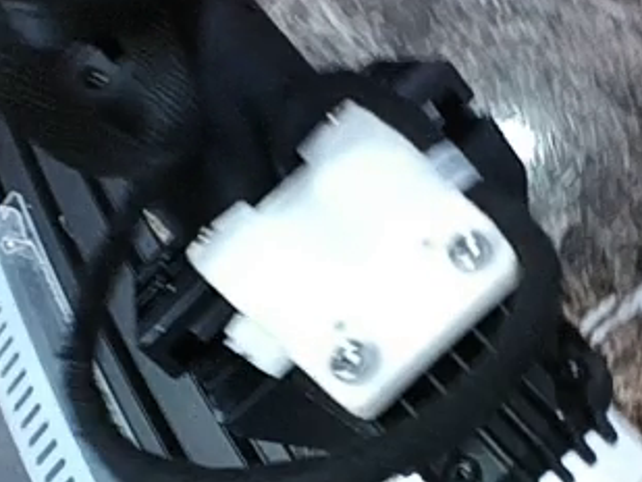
distance point (429, 266) and point (541, 48)
[1] 39.6 cm [2] 26.8 cm [3] 18.1 cm

[3]

What's the distance from my viewpoint to point (36, 366)?
[1] 16.0 cm [2] 68.1 cm [3] 33.0 cm [4] 140.6 cm

[3]

Give me the range from the camera to point (283, 337).
[1] 7.4 cm [2] 11.9 cm [3] 19.1 cm [4] 30.8 cm

[2]

Estimate how far from the lens point (541, 48) is.
[1] 89.2 cm [2] 48.1 cm [3] 165.1 cm [4] 26.0 cm

[4]

Which of point (44, 399) and point (312, 154) is the camera farther from?
[1] point (312, 154) [2] point (44, 399)

[2]

